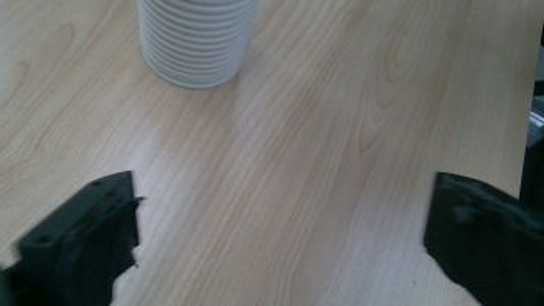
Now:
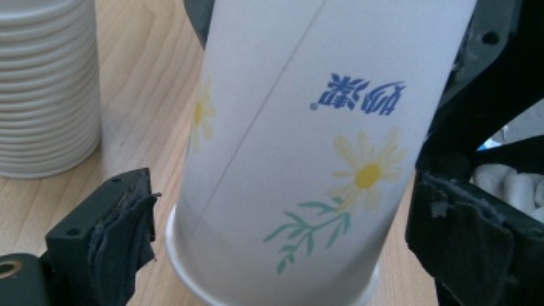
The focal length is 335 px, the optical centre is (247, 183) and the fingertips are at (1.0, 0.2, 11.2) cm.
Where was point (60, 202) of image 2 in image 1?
[203, 112]
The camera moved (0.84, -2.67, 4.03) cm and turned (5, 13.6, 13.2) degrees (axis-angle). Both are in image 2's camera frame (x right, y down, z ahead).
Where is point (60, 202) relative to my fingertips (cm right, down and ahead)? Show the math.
Match in image 1: (203, 112)
Lens distortion: small
With the camera's turn undone = (203, 112) rotated by (-5, -13.6, -13.2) degrees = (107, 160)
Shift in x = 107 − 60 = 47 px
Pixels from centre = 107 − 247 = -140 px
Depth = (focal length × move right − pixels from centre × move ahead) ÷ shift = (335 × 0.84 − (-140) × 4.03) ÷ 47 = (281.4 − (-564.2)) ÷ 47 = 845.6 ÷ 47 = 18.0 cm
Right of the camera = (x − centre x) × depth ÷ focal length = (60 − 247) × 18.0 ÷ 335 = -10.0 cm
Down from the camera = (y − centre y) × depth ÷ focal length = (202 − 183) × 18.0 ÷ 335 = 1.0 cm
Offset = (right, down, depth) − fingertips = (-10.0, 1.0, 18.0) − (1.0, 0.2, 11.2) = (-11.0, 0.8, 6.8) cm
Would the fingertips close on that exact spot? no
